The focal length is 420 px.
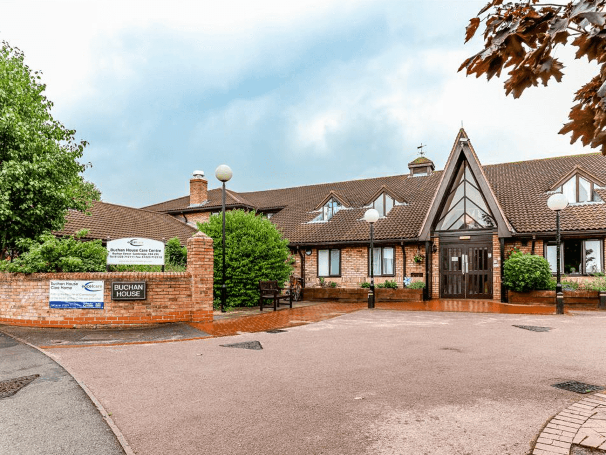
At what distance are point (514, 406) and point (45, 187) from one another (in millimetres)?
12624

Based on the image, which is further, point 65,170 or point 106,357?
point 65,170

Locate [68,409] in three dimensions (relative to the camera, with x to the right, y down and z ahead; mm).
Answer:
(-2573, 1993, 4550)

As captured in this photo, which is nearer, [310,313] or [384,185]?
[310,313]

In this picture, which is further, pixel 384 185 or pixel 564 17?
pixel 384 185

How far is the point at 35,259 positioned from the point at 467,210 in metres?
16.7

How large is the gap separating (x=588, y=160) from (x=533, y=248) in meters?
7.62

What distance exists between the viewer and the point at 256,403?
15.5ft

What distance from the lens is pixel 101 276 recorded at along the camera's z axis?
994 cm

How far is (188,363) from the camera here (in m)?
6.63

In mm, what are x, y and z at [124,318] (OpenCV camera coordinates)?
(-4271, 2173, 9954)

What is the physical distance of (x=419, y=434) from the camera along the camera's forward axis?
382 cm

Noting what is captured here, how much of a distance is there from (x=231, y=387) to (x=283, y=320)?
620 centimetres

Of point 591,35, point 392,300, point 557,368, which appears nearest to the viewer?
point 591,35

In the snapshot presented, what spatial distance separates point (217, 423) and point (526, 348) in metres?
6.13

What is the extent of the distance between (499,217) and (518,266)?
7.77ft

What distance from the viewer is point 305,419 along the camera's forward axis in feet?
13.8

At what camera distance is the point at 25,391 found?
5261mm

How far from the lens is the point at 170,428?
13.2ft

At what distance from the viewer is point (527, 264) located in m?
15.9

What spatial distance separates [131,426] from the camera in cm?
409

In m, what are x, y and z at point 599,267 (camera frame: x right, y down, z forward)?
(11.88, 1.60, 16.73)

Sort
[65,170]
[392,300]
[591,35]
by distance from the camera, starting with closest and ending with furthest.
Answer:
[591,35]
[65,170]
[392,300]
